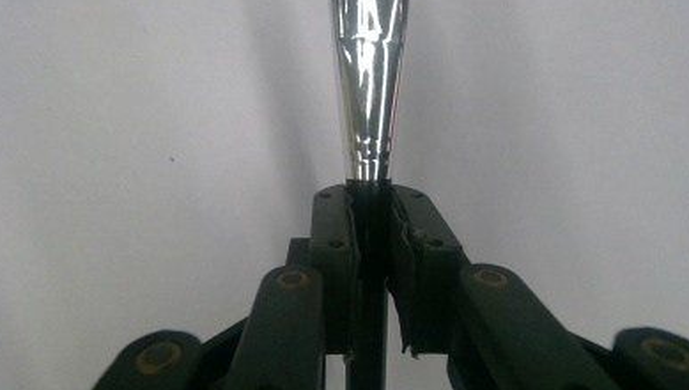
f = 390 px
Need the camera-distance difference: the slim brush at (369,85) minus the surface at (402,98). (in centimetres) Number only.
-6.7
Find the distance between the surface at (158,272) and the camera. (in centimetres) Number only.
14.5
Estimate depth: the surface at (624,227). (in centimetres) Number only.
15.7
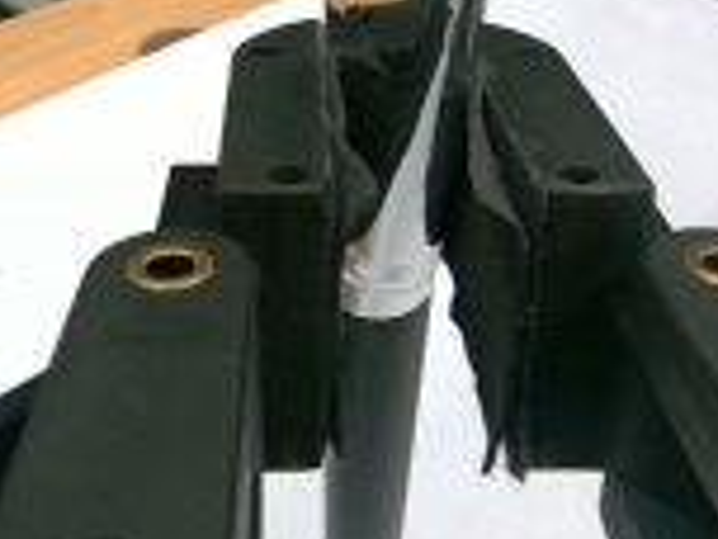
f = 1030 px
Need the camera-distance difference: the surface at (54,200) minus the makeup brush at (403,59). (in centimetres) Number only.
30.7
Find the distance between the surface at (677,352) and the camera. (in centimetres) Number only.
7.3
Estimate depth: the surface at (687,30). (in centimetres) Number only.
55.6
